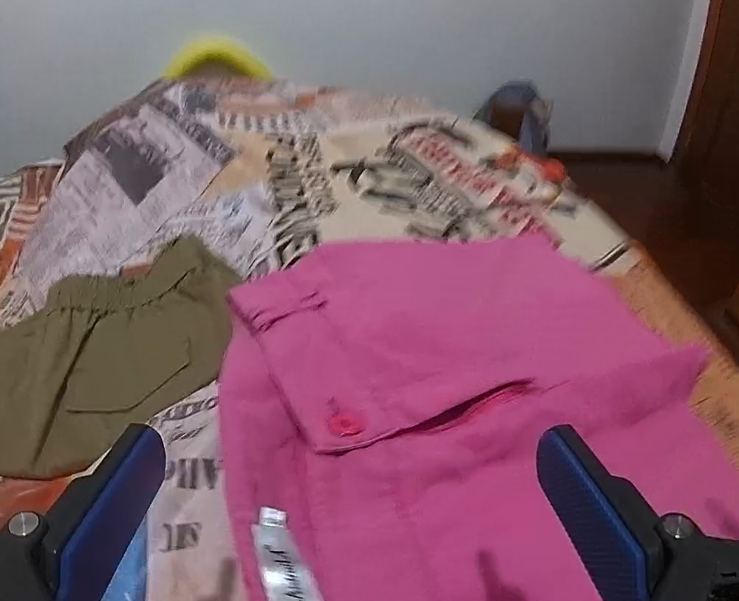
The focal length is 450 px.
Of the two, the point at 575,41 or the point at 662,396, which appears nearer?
the point at 662,396

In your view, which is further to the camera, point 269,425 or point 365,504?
point 269,425

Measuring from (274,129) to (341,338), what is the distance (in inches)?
16.49

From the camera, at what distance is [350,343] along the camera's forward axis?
10.32 inches

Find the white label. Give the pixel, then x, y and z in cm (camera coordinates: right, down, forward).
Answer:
(291, 585), at (-3.0, 11.4, 15.4)

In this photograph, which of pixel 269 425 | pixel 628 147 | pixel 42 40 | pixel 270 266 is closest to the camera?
pixel 269 425

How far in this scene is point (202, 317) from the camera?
1.206ft

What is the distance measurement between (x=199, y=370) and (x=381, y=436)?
0.545 feet

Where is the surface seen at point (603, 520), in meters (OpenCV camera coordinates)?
(0.048, 0.045, 0.076)

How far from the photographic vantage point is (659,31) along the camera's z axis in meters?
1.48

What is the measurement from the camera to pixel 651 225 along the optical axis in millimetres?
1551

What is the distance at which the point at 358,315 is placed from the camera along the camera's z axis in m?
0.28

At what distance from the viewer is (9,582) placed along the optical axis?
45 millimetres

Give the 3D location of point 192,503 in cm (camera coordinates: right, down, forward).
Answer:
(-8.7, 10.1, 19.6)

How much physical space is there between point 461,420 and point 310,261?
0.16 metres

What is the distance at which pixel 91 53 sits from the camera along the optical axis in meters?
1.03

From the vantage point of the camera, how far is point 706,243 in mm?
1492

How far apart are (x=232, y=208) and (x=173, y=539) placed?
391 mm
